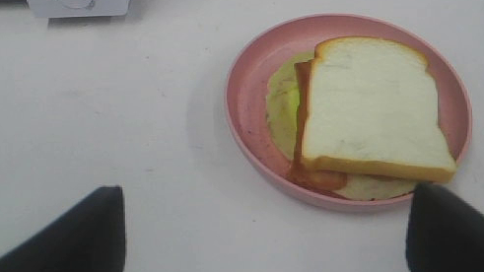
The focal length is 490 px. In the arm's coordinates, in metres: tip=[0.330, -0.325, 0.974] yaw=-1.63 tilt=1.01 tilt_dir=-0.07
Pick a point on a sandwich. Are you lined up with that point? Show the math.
Sandwich: at (371, 111)
Where the gripper would land, going straight down: below the picture
Offset right in the picture ≈ 0.089 m
Offset up in the picture ≈ 0.169 m
Picture right, in the arm's axes = (cos(yaw), sin(yaw)) = (cos(-1.63), sin(-1.63)) = (-0.059, -0.998)
Picture up, in the arm's axes = (-sin(yaw), cos(yaw)) = (0.998, -0.059)
Move = offset right × picture right + offset up × picture up = 0.089 × (-0.059, -0.998) + 0.169 × (0.998, -0.059) = (0.163, -0.099) m
Target = tip + move = (0.330, -0.325) + (0.163, -0.099) = (0.493, -0.424) m
Length of the move = √(0.163² + (-0.099)²) = 0.191 m
Lined up (within 0.02 m)? 0.191 ≥ 0.02, so no
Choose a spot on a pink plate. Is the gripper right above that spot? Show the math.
Pink plate: at (248, 87)
Where the gripper would land, going straight down: below the picture
Offset right in the picture ≈ -0.006 m
Offset up in the picture ≈ 0.228 m
Picture right, in the arm's axes = (cos(yaw), sin(yaw)) = (cos(-1.63), sin(-1.63)) = (-0.059, -0.998)
Picture up, in the arm's axes = (-sin(yaw), cos(yaw)) = (0.998, -0.059)
Move = offset right × picture right + offset up × picture up = -0.006 × (-0.059, -0.998) + 0.228 × (0.998, -0.059) = (0.228, -0.007) m
Target = tip + move = (0.330, -0.325) + (0.228, -0.007) = (0.558, -0.332) m
Length of the move = √(0.228² + (-0.007)²) = 0.228 m
Lined up (within 0.02 m)? 0.228 ≥ 0.02, so no
